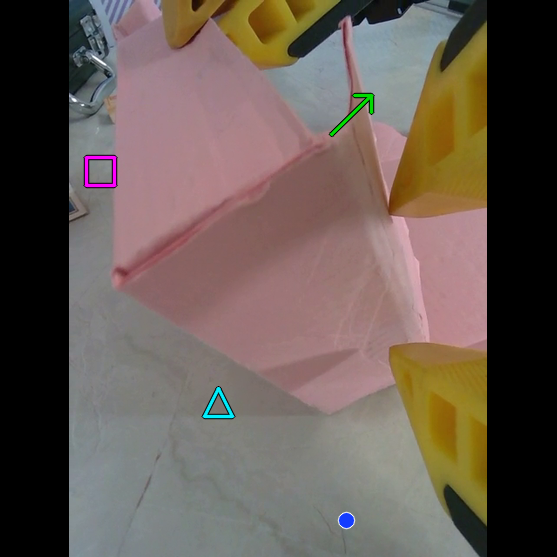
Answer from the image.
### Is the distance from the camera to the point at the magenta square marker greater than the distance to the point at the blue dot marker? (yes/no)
Yes

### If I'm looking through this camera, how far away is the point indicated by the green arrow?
0.31 m

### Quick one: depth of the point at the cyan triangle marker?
0.14 m

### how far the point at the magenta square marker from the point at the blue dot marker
0.28 m

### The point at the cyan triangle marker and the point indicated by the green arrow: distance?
0.30 m

